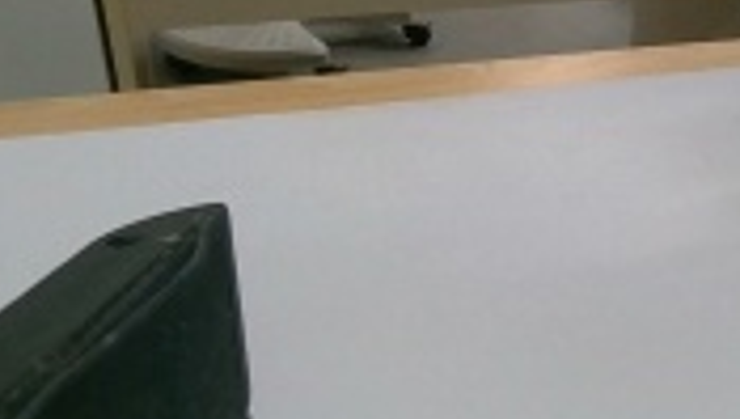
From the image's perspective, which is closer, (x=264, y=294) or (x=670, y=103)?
(x=264, y=294)

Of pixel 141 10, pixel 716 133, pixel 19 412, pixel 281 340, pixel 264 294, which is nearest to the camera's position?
pixel 19 412

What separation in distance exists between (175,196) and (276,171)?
0.133 feet

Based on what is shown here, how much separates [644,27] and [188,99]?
1.35 meters

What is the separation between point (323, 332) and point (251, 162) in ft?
0.41

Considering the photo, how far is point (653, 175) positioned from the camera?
0.38 meters

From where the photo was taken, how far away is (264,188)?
38.2cm

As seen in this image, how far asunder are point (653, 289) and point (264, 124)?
202 millimetres

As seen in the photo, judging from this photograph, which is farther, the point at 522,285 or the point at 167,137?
the point at 167,137

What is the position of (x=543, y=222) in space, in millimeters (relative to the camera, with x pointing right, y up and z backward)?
(66, -5, -347)

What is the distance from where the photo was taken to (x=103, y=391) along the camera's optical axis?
0.244 ft

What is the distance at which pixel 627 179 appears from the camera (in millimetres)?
373

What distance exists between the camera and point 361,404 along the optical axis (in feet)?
0.88

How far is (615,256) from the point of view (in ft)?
1.06

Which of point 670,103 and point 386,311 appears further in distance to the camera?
point 670,103

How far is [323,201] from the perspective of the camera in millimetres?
371

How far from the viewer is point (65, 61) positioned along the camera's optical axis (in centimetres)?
142.5

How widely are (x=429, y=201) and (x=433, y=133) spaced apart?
63mm

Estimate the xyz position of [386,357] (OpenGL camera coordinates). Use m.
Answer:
(0.006, -0.044, -0.283)

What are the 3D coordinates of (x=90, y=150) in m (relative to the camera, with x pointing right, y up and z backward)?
(-0.113, 0.025, -0.419)

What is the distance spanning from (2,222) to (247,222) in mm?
86

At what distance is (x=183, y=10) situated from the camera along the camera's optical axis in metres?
1.47

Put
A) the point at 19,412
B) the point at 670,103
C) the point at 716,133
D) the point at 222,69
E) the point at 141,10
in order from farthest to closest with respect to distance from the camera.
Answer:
the point at 222,69 → the point at 141,10 → the point at 670,103 → the point at 716,133 → the point at 19,412
